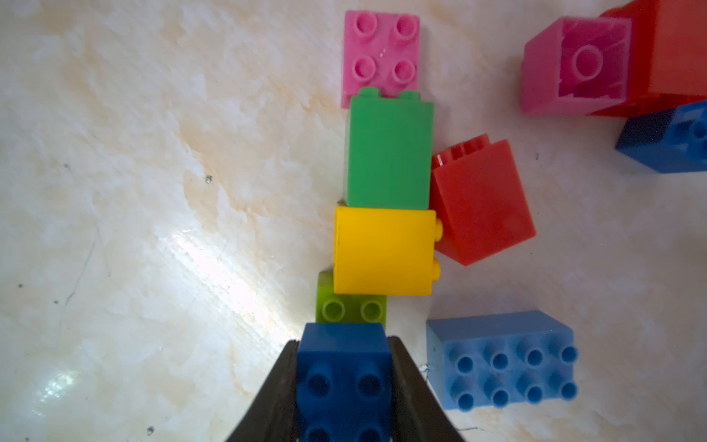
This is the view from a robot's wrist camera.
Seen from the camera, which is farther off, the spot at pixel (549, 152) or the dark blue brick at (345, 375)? The spot at pixel (549, 152) is farther.
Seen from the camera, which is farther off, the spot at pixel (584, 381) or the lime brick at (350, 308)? The spot at pixel (584, 381) is farther.
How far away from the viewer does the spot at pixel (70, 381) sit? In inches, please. It's about 4.9 inches away.
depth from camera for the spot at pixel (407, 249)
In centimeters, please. Around 9.7 centimeters.
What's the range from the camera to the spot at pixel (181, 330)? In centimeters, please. I'd say 12.5 centimeters.
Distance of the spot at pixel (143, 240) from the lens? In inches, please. That's 4.8 inches.
